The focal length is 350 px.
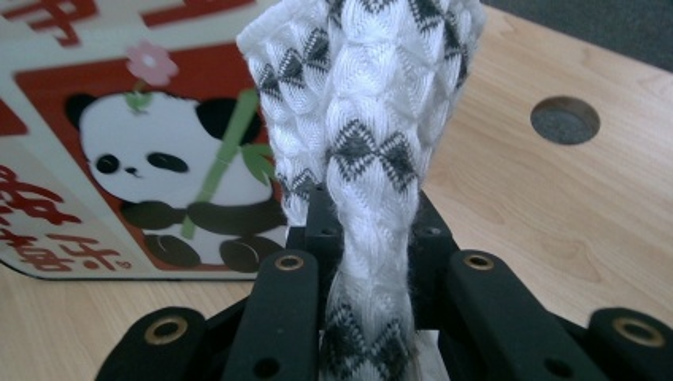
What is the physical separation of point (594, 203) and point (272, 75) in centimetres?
25.6

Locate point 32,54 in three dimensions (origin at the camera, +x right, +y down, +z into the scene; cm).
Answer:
(-12.7, -5.7, 14.4)

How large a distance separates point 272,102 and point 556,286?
0.23 meters

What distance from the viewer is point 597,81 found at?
0.944ft

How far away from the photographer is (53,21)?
13.3 centimetres

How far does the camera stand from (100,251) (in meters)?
0.26

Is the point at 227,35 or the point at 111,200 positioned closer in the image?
the point at 227,35

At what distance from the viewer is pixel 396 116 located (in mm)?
71

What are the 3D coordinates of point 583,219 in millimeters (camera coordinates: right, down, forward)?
(174, 21, 241)

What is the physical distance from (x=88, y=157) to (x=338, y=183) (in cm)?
17.8

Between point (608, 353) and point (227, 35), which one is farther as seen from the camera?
point (227, 35)

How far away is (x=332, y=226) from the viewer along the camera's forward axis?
0.08 m

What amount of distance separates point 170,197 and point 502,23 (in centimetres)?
34.0

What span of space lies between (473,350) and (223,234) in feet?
0.63

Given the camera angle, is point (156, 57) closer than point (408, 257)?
No

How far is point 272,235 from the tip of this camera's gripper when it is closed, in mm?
124

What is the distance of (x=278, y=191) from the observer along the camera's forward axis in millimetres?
194

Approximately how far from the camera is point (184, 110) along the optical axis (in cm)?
15.8

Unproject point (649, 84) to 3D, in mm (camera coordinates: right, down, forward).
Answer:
(253, -85, 276)

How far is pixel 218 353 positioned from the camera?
63 millimetres

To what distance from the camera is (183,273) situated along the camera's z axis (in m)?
0.27

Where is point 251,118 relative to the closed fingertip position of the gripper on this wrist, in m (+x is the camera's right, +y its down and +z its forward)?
(-0.048, -0.040, 0.047)

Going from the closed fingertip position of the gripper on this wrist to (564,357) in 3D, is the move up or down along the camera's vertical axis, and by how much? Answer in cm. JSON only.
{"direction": "down", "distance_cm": 1.7}

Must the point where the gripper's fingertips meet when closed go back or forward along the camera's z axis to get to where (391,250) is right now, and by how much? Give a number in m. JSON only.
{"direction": "back", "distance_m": 0.040}

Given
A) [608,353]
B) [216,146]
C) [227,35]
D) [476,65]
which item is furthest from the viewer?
[476,65]

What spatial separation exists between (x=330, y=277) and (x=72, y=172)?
0.636 feet

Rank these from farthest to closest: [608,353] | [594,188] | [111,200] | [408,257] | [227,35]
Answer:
[594,188] > [111,200] > [227,35] > [408,257] > [608,353]
